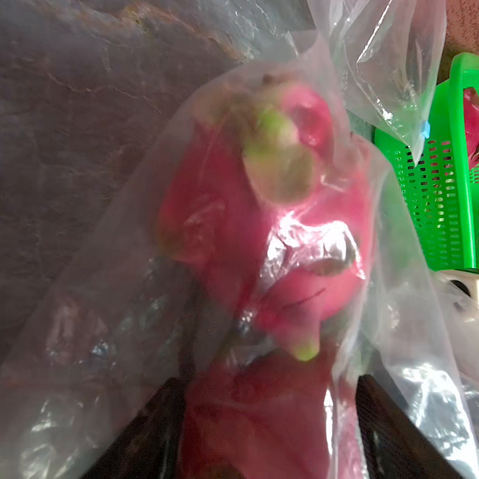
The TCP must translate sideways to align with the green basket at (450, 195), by 0.19 meters right.
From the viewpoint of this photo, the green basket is 0.28 meters away.
